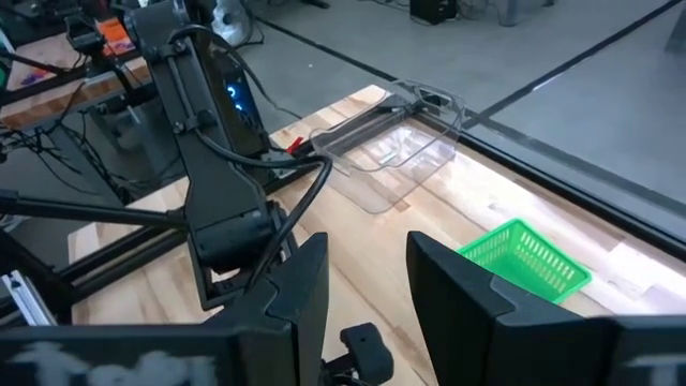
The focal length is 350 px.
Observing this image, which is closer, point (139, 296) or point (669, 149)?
point (139, 296)

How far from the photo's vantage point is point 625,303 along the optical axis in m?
0.42

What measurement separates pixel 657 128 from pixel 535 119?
599 mm

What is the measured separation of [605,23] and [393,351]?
3611mm

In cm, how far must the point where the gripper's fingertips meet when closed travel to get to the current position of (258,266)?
19.2

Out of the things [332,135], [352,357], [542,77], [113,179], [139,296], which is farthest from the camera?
[542,77]

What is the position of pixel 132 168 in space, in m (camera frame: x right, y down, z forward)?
(-1.284, -0.137, 2.125)

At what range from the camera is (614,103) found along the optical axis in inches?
82.82

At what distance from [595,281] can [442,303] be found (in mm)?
486

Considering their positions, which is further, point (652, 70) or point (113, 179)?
point (652, 70)

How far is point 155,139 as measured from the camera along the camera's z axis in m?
2.10

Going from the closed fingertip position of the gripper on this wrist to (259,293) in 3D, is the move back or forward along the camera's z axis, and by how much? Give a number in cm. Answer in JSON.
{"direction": "back", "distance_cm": 4.1}

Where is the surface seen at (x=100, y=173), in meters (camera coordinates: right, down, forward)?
(-1.024, -0.077, 1.467)

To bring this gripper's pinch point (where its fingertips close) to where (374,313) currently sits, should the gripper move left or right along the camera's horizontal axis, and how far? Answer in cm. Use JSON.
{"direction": "right", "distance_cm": 3.3}

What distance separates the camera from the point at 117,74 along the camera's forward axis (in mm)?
1283

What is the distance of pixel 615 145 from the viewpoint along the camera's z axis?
6.056 ft

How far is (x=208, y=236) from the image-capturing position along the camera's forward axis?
0.28 meters

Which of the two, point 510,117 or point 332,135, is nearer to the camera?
point 332,135

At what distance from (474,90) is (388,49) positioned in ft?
3.55

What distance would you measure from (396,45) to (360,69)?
0.52 metres

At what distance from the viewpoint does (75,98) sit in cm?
125.3

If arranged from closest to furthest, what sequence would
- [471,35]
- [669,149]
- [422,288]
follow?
[422,288] < [669,149] < [471,35]

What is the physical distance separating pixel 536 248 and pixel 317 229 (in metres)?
0.32

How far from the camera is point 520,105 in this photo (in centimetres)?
224.7

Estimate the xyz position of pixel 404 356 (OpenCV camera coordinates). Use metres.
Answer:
(0.076, 0.199, 0.419)

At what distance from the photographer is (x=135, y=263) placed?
583mm

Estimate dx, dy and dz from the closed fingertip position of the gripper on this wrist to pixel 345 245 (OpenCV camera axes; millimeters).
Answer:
(-5, 67, 445)
